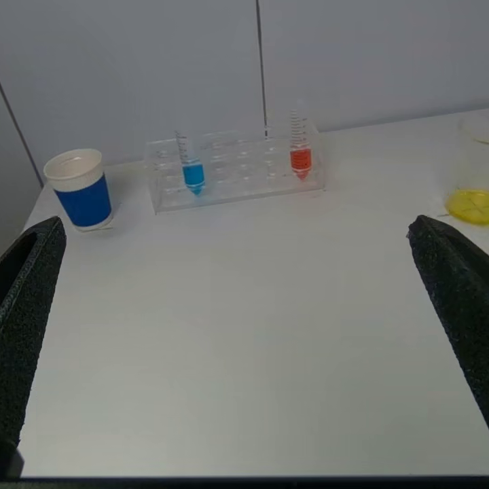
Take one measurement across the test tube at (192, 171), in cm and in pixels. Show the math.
True size ≈ 8.2 cm
Opposite edges: (186, 136), (197, 194)
Apparent size = √((197 − 186)² + (194 − 136)²) = 59 px
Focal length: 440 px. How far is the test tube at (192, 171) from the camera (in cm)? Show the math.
Distance from the camera = focal length × true size / apparent size = 440 × 8.2 / 59 = 61.2 cm
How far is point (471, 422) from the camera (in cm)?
33.1
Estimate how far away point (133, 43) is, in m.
0.648
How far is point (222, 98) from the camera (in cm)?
70.7
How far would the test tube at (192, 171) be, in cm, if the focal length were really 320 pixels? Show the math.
Distance from the camera = focal length × true size / apparent size = 320 × 8.2 / 59 = 44.5 cm
